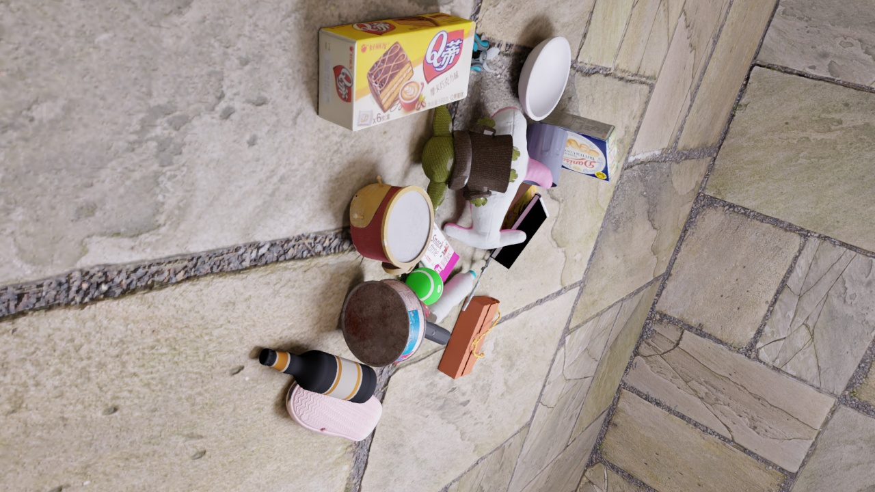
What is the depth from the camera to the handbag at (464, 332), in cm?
135.0
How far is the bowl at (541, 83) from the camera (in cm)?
112.6
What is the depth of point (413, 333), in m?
1.00
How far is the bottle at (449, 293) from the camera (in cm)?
119.3
